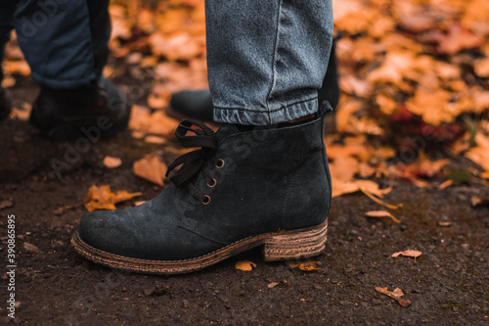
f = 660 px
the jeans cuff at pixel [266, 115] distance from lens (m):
0.705
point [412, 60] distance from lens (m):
1.404
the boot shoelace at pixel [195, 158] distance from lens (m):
0.756
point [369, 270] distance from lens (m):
0.782
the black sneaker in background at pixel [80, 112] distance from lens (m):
1.005
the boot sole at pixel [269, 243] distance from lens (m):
0.775
